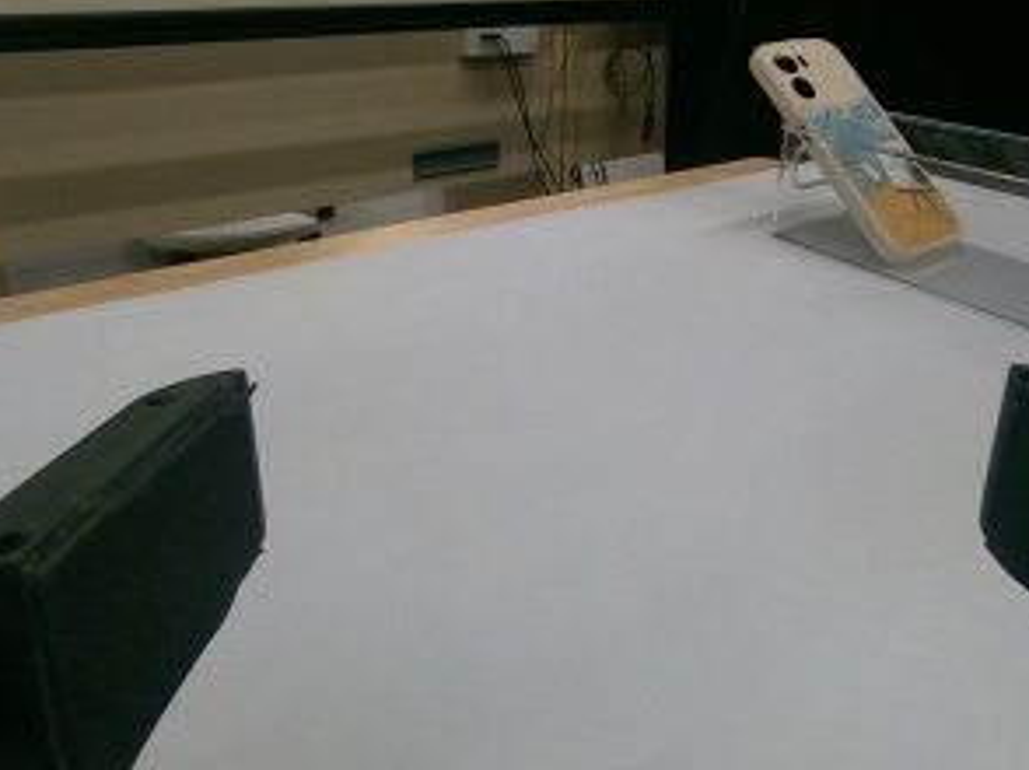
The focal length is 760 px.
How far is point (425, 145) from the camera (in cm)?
160.3
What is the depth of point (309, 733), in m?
0.18
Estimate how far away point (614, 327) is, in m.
0.39
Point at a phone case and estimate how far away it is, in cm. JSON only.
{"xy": [897, 204], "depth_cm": 46.3}
